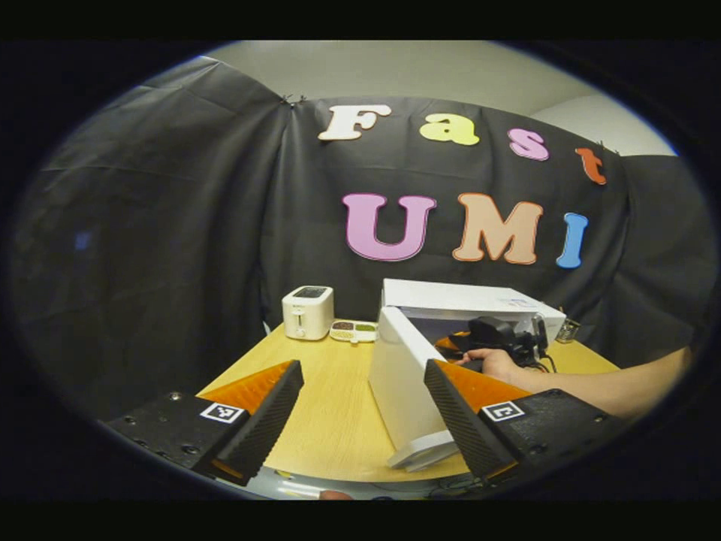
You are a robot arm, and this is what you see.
Prompt: Given 0.2 m, is pixel 326,376 nearer the camera than that?
(A) Yes (B) No
Response: (B) No

Prompt: Given the small white toaster @ 307,312 and pixel 308,380, return the one farther from the camera.
(A) pixel 308,380 (B) the small white toaster @ 307,312
Response: (B) the small white toaster @ 307,312

Prompt: From the camera, how far is the wooden tabletop @ 324,398?
(A) 0.301 m (B) 0.446 m (C) 0.202 m
Response: (B) 0.446 m

Prompt: What's the camera depth reading for pixel 425,195?
(A) 1.378 m (B) 0.730 m
Response: (B) 0.730 m

Prompt: How far is pixel 505,237 from me, looking through this camera?
(A) 0.729 m (B) 1.299 m
Response: (A) 0.729 m

Prompt: How far is pixel 403,277 from where the picture was taken?
(A) 0.524 m (B) 0.792 m (C) 0.346 m
Response: (B) 0.792 m

